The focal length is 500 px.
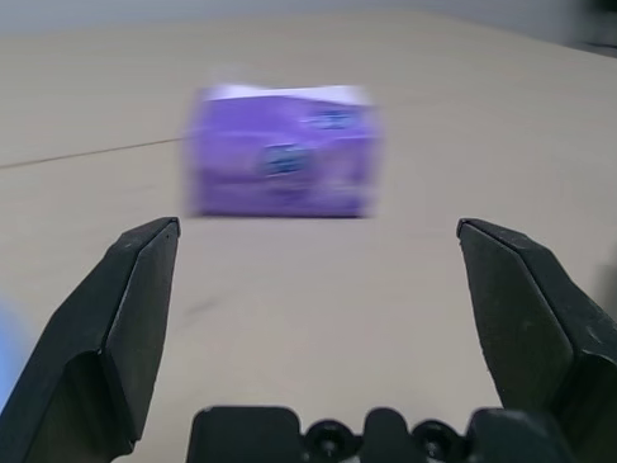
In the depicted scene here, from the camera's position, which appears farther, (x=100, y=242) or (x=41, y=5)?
(x=41, y=5)

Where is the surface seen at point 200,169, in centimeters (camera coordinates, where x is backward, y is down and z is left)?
(-31.3, -4.0, 6.9)

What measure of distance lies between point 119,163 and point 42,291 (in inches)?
6.52

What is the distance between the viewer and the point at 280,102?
33.0 cm

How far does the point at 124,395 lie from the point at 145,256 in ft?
0.09

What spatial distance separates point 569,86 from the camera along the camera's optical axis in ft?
2.08

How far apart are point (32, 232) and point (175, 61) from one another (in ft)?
1.53

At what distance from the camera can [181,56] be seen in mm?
736

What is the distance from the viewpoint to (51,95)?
1.814ft

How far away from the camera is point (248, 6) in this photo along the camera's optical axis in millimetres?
1107

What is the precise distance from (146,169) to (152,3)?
2.583 feet

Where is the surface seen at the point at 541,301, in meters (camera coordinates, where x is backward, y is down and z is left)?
(-0.087, 0.012, -0.039)

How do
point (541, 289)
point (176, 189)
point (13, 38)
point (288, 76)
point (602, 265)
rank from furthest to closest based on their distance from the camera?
point (13, 38)
point (288, 76)
point (176, 189)
point (602, 265)
point (541, 289)

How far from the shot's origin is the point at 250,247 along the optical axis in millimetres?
305

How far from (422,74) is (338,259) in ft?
1.52

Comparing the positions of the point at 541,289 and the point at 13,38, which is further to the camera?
the point at 13,38

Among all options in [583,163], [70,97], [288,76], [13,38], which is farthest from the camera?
[13,38]

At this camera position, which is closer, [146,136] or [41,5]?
[146,136]

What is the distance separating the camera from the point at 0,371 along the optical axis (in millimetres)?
188

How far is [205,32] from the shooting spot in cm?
90.4

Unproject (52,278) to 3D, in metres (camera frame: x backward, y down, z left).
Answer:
(-0.270, 0.026, 0.142)

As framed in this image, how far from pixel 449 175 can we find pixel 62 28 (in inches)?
33.90

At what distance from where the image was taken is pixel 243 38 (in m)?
0.86
